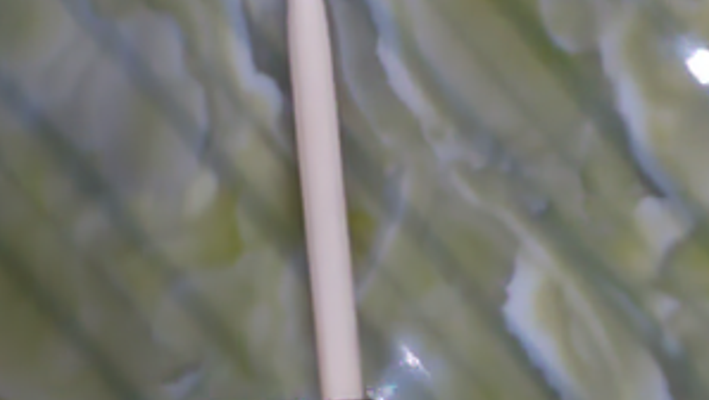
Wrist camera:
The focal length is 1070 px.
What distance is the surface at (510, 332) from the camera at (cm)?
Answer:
About 40.6 centimetres from the camera.
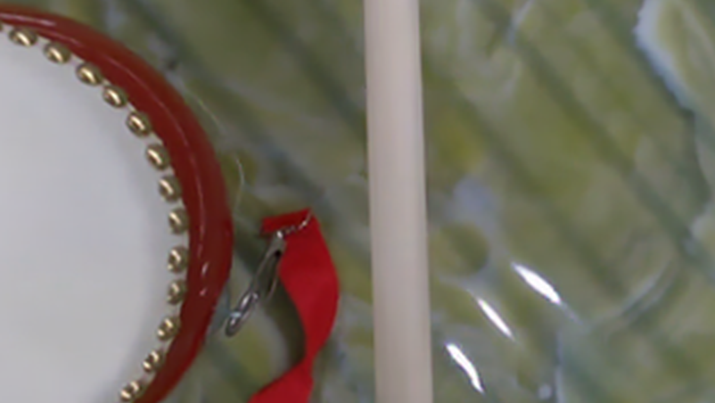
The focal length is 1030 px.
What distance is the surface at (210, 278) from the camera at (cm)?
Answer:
About 39.4 centimetres from the camera.
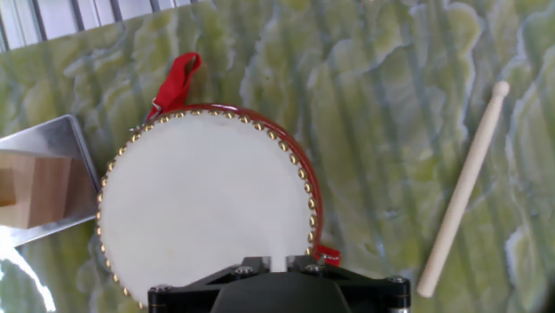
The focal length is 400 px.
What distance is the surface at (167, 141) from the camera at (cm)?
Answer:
About 29.9 centimetres from the camera.
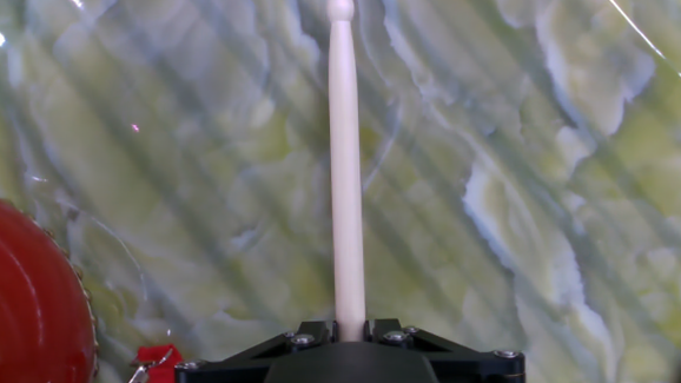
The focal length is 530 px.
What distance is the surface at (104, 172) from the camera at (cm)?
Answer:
About 29.7 centimetres from the camera.
